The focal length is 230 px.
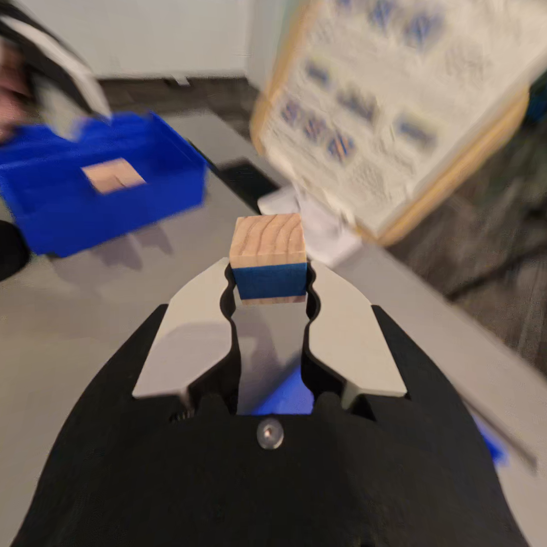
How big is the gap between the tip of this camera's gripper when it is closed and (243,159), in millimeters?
587

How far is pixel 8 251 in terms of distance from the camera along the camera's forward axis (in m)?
0.347

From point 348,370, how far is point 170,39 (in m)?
3.402

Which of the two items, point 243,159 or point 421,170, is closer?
point 421,170

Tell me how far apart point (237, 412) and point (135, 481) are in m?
0.302

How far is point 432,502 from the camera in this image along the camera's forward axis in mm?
41

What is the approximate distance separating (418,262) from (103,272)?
1810 mm

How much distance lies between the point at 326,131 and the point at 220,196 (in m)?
0.277

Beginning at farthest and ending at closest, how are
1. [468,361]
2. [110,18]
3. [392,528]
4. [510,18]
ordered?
[110,18] > [468,361] > [510,18] > [392,528]

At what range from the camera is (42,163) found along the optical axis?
418 mm

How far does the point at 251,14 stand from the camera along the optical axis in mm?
2585

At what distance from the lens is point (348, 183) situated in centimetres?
35.1

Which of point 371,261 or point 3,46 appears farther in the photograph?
point 371,261

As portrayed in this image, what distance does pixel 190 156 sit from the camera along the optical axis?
45.4 centimetres

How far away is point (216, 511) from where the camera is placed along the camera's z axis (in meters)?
0.040

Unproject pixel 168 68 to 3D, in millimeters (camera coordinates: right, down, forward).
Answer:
(-1112, -2178, 2438)

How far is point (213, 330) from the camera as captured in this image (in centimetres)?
8.1

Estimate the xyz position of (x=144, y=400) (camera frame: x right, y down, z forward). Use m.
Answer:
(-0.034, 0.033, 0.061)

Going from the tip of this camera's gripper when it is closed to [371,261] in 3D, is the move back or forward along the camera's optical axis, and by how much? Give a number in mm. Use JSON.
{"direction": "forward", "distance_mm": 369}

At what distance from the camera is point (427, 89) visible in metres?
0.274

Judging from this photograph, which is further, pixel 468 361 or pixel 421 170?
pixel 468 361

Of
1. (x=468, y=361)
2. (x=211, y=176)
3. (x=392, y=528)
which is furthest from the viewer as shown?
(x=211, y=176)

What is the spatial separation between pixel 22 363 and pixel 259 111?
0.521 m

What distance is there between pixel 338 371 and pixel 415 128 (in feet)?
1.132

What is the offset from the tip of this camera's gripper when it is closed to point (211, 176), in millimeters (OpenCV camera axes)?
(-152, -234, 423)

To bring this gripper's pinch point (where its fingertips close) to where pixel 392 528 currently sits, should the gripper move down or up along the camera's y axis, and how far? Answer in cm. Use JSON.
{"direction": "down", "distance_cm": 4.9}

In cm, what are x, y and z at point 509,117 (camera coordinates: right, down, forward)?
(25.0, -16.5, 24.3)
